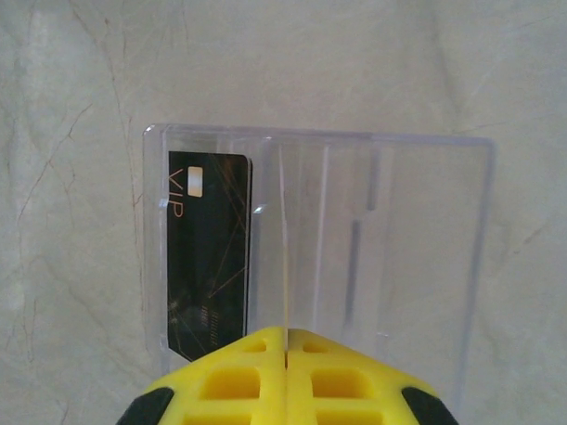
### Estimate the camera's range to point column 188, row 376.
67 millimeters from the camera.

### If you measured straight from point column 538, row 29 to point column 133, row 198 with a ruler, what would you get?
Just about 199 millimeters.

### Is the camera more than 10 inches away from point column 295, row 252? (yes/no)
No

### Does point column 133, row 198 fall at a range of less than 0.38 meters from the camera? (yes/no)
Yes

